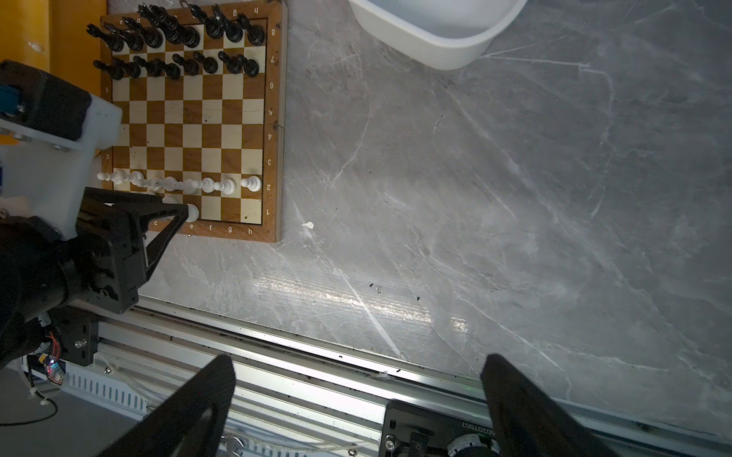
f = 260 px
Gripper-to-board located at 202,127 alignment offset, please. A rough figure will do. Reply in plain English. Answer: Getting the TCP in line with the board located at 202,127 takes 17 centimeters to the left and 5 centimeters up.
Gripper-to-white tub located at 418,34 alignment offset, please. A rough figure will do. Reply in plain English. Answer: Getting the TCP in line with the white tub located at 418,34 takes 5 centimeters to the right and 12 centimeters up.
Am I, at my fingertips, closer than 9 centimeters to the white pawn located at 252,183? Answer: No
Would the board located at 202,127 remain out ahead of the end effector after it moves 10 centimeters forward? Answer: Yes
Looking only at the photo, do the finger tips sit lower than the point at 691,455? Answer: No.
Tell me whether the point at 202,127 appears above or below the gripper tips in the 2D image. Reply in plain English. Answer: The point at 202,127 appears above the gripper tips in the 2D image.
